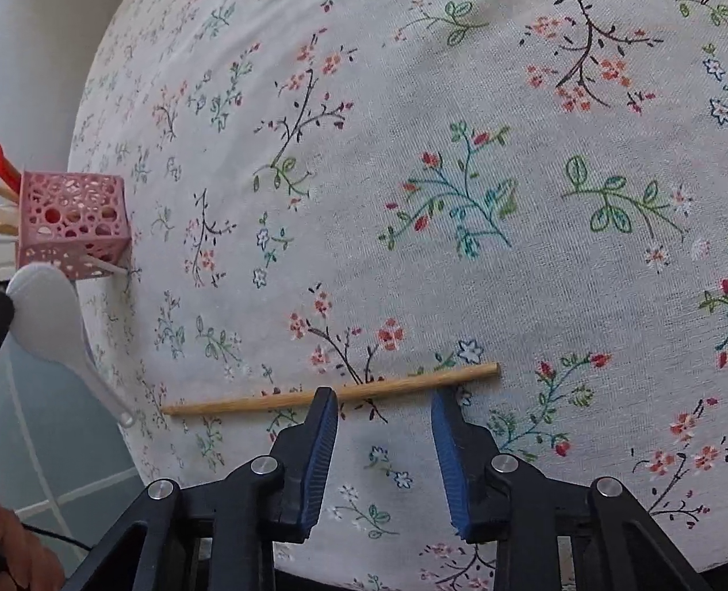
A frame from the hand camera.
* **the chopstick located at (368, 389) z-depth (centimeters):** 13.6
* **camera-to-point (311, 369) distance (centimeters):** 15.3
* **point (248, 393) distance to camera (centimeters):** 17.9
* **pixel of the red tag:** No red tag visible.
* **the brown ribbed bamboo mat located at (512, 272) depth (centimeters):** Not in the image.
